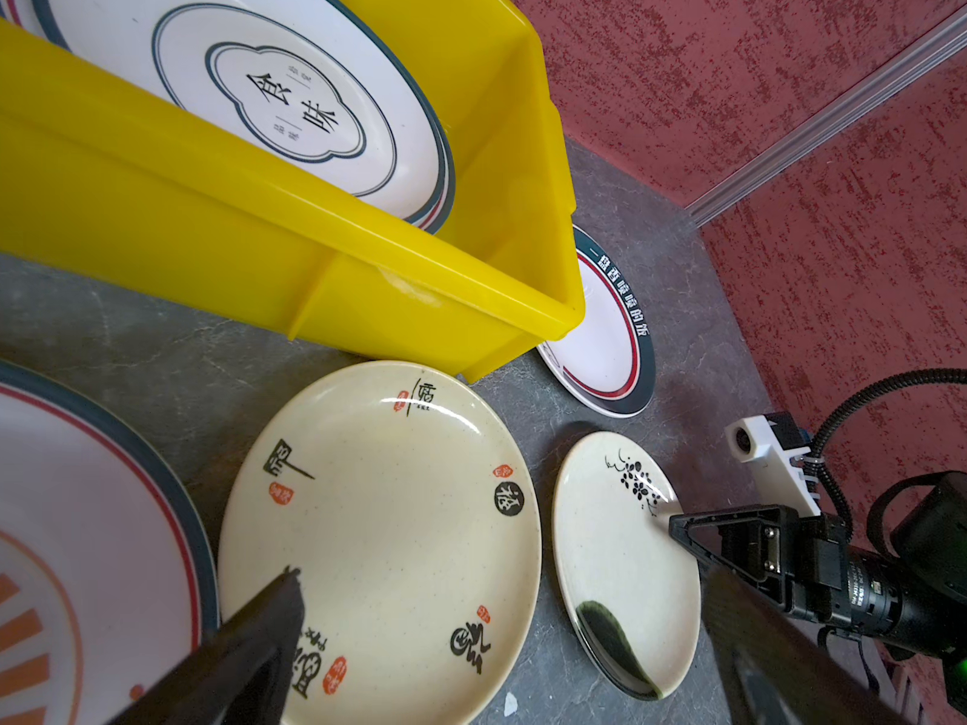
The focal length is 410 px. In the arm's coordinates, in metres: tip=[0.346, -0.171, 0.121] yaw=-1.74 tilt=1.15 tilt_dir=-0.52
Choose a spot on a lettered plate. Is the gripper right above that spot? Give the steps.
Lettered plate: at (384, 496)
Where the gripper would land: (336, 613)
Error right in the picture ≈ 0.014 m
Error up in the picture ≈ 0.046 m
Picture right, in the arm's axes = (cos(yaw), sin(yaw)) = (cos(-1.74), sin(-1.74)) = (-0.168, -0.986)
Picture up, in the arm's axes = (-sin(yaw), cos(yaw)) = (0.986, -0.168)
Move = error right × picture right + error up × picture up = 0.014 × (-0.168, -0.986) + 0.046 × (0.986, -0.168) = (0.043, -0.022) m
New position = tip + move = (0.346, -0.171) + (0.043, -0.022) = (0.389, -0.193) m
Distance to move = √(0.043² + (-0.022)²) = 0.048 m
Lined up (within 0.02 m)? 0.048 ≥ 0.02, so no
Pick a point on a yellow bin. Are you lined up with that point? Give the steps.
Yellow bin: at (77, 175)
Where the gripper would land: (336, 613)
Error right in the picture ≈ -0.114 m
Error up in the picture ≈ 0.095 m
Picture right, in the arm's axes = (cos(yaw), sin(yaw)) = (cos(-1.74), sin(-1.74)) = (-0.168, -0.986)
Picture up, in the arm's axes = (-sin(yaw), cos(yaw)) = (0.986, -0.168)
Move = error right × picture right + error up × picture up = -0.114 × (-0.168, -0.986) + 0.095 × (0.986, -0.168) = (0.113, 0.096) m
New position = tip + move = (0.346, -0.171) + (0.113, 0.096) = (0.459, -0.075) m
Distance to move = √(0.113² + 0.096²) = 0.148 m
Lined up (within 0.02 m)? 0.148 ≥ 0.02, so no
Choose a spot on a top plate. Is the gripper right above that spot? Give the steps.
Top plate: at (283, 69)
Where the gripper would land: (336, 613)
Error right in the picture ≈ -0.091 m
Error up in the picture ≈ 0.248 m
Picture right, in the arm's axes = (cos(yaw), sin(yaw)) = (cos(-1.74), sin(-1.74)) = (-0.168, -0.986)
Picture up, in the arm's axes = (-sin(yaw), cos(yaw)) = (0.986, -0.168)
Move = error right × picture right + error up × picture up = -0.091 × (-0.168, -0.986) + 0.248 × (0.986, -0.168) = (0.260, 0.048) m
New position = tip + move = (0.346, -0.171) + (0.260, 0.048) = (0.606, -0.123) m
Distance to move = √(0.260² + 0.048²) = 0.264 m
Lined up (within 0.02 m)? 0.264 ≥ 0.02, so no
